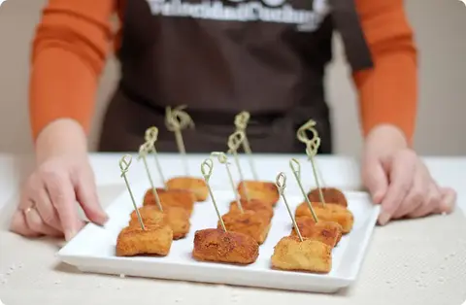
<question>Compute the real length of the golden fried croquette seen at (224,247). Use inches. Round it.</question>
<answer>2</answer>
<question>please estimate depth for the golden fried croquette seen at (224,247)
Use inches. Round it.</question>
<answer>43</answer>
